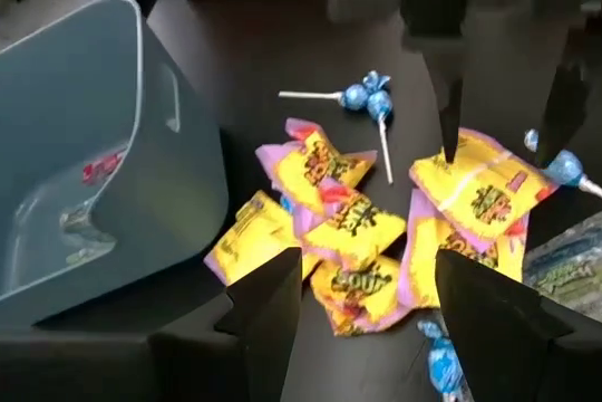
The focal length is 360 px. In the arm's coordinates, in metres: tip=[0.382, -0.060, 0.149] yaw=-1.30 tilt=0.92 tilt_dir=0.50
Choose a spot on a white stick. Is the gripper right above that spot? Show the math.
White stick: pixel (586, 184)
Where the gripper would land: (416, 344)
Error right in the picture ≈ 0.117 m
Error up in the picture ≈ 0.087 m
Picture right, in the arm's axes = (cos(yaw), sin(yaw)) = (cos(-1.30), sin(-1.30)) = (0.267, -0.964)
Picture up, in the arm's axes = (-sin(yaw), cos(yaw)) = (0.964, 0.267)
Move = error right * picture right + error up * picture up = 0.117 * (0.267, -0.964) + 0.087 * (0.964, 0.267) = (0.115, -0.090) m
Target = tip + move = (0.382, -0.060) + (0.115, -0.090) = (0.497, -0.150) m
Distance to move = sqrt(0.115^2 + (-0.090)^2) = 0.146 m
Lined up (within 0.02 m)? 0.146 >= 0.02, so no
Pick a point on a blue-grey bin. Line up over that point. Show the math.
Blue-grey bin: pixel (86, 98)
Where the gripper would land: (416, 344)
Error right in the picture ≈ -0.265 m
Error up in the picture ≈ 0.209 m
Picture right, in the arm's axes = (cos(yaw), sin(yaw)) = (cos(-1.30), sin(-1.30)) = (0.267, -0.964)
Picture up, in the arm's axes = (-sin(yaw), cos(yaw)) = (0.964, 0.267)
Move = error right * picture right + error up * picture up = -0.265 * (0.267, -0.964) + 0.209 * (0.964, 0.267) = (0.131, 0.311) m
Target = tip + move = (0.382, -0.060) + (0.131, 0.311) = (0.513, 0.251) m
Distance to move = sqrt(0.131^2 + 0.311^2) = 0.337 m
Lined up before the move (within 0.02 m)? 0.337 >= 0.02, so no
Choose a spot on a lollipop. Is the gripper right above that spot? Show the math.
Lollipop: pixel (564, 171)
Where the gripper would land: (416, 344)
Error right in the picture ≈ 0.103 m
Error up in the picture ≈ 0.092 m
Picture right, in the arm's axes = (cos(yaw), sin(yaw)) = (cos(-1.30), sin(-1.30)) = (0.267, -0.964)
Picture up, in the arm's axes = (-sin(yaw), cos(yaw)) = (0.964, 0.267)
Move = error right * picture right + error up * picture up = 0.103 * (0.267, -0.964) + 0.092 * (0.964, 0.267) = (0.116, -0.075) m
Target = tip + move = (0.382, -0.060) + (0.116, -0.075) = (0.498, -0.135) m
Distance to move = sqrt(0.116^2 + (-0.075)^2) = 0.138 m
Lined up (within 0.02 m)? 0.138 >= 0.02, so no
